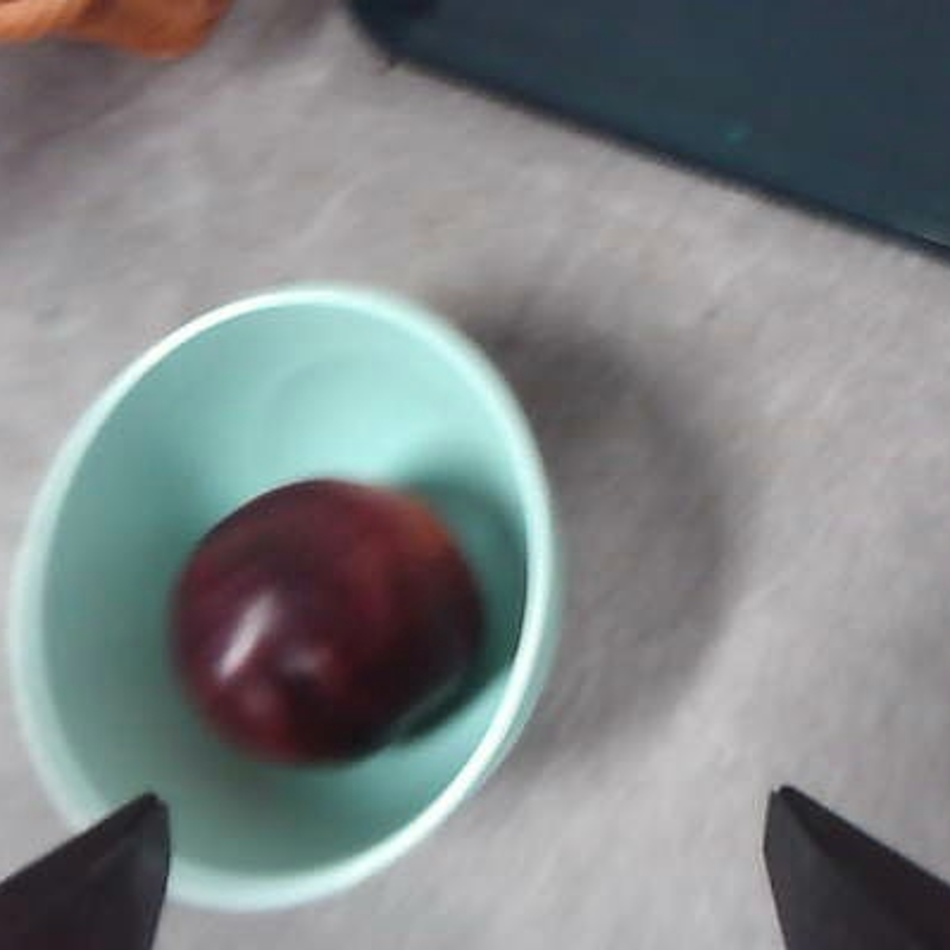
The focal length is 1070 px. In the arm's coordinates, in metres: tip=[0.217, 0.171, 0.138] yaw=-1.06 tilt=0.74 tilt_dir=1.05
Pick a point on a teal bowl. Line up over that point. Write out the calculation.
Teal bowl: pixel (296, 382)
Spot straight below the gripper: (700, 834)
Error right in the image ≈ -0.082 m
Error up in the image ≈ 0.101 m
Image right, in the arm's axes = (cos(yaw), sin(yaw)) = (cos(-1.06), sin(-1.06)) = (0.489, -0.872)
Image up, in the arm's axes = (-sin(yaw), cos(yaw)) = (0.872, 0.489)
Move = error right * image right + error up * image up = -0.082 * (0.489, -0.872) + 0.101 * (0.872, 0.489) = (0.048, 0.121) m
Target = tip + move = (0.217, 0.171) + (0.048, 0.121) = (0.265, 0.292) m
Distance to move = sqrt(0.048^2 + 0.121^2) = 0.130 m
Lined up to begin with (within 0.02 m)? 0.130 >= 0.02, so no
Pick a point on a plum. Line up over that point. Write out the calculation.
Plum: pixel (329, 617)
Spot straight below the gripper: (700, 834)
Error right in the image ≈ -0.057 m
Error up in the image ≈ 0.039 m
Image right, in the arm's axes = (cos(yaw), sin(yaw)) = (cos(-1.06), sin(-1.06)) = (0.489, -0.872)
Image up, in the arm's axes = (-sin(yaw), cos(yaw)) = (0.872, 0.489)
Move = error right * image right + error up * image up = -0.057 * (0.489, -0.872) + 0.039 * (0.872, 0.489) = (0.006, 0.069) m
Target = tip + move = (0.217, 0.171) + (0.006, 0.069) = (0.223, 0.240) m
Distance to move = sqrt(0.006^2 + 0.069^2) = 0.069 m
Lined up to begin with (within 0.02 m)? 0.069 >= 0.02, so no
